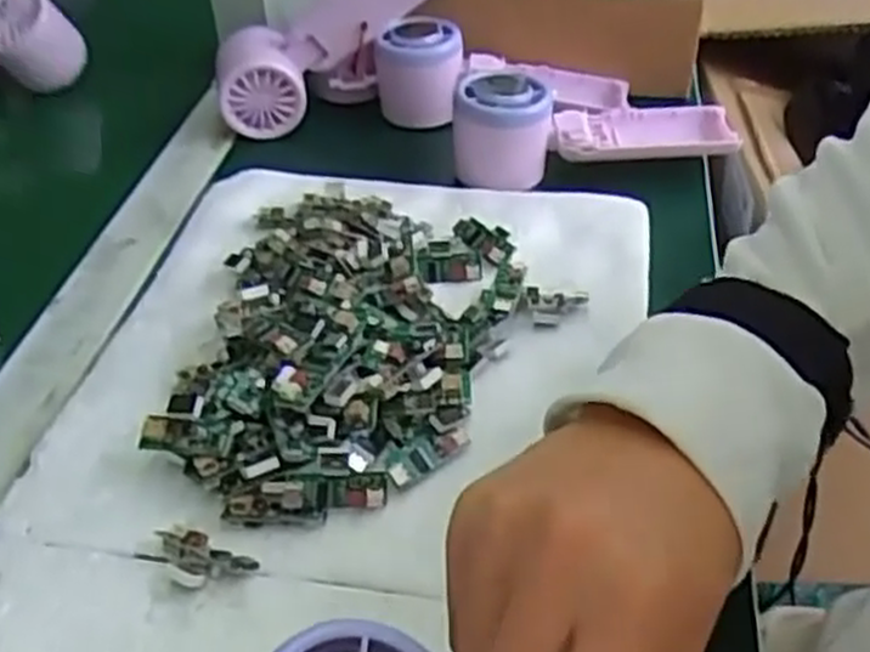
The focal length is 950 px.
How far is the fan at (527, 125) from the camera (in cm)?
55.9
